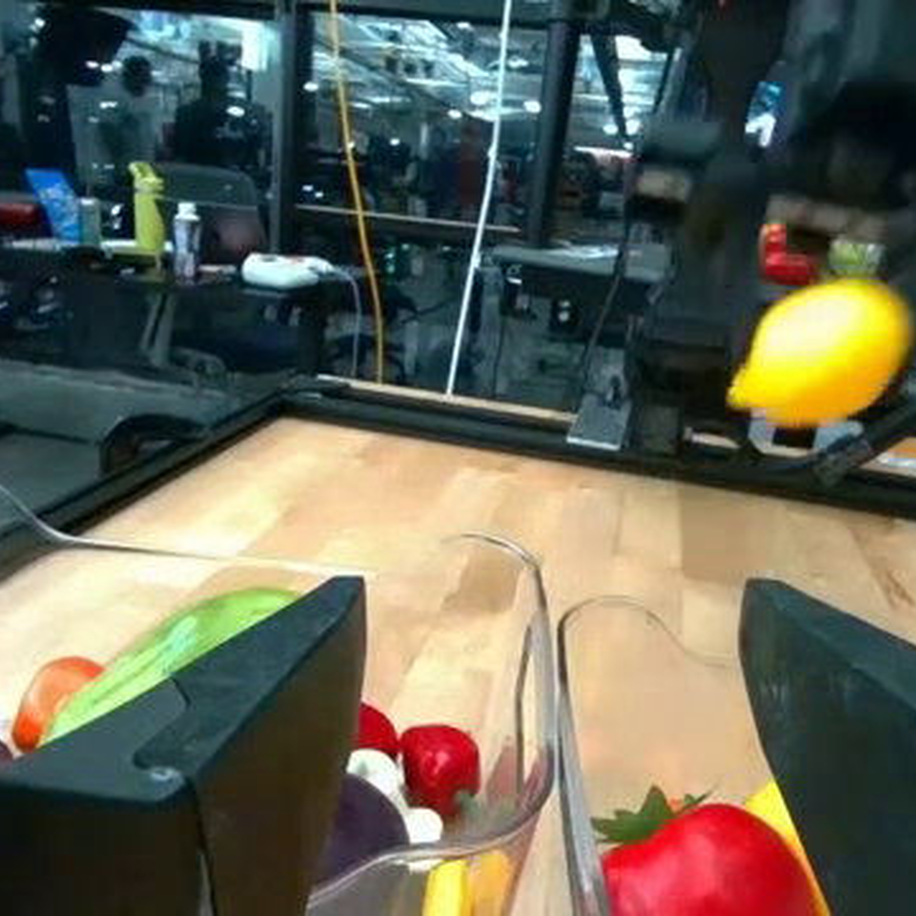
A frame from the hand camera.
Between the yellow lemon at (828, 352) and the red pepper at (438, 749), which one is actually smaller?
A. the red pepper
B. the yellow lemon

A

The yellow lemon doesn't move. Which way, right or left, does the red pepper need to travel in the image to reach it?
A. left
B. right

B

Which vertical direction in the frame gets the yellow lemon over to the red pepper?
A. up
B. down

B

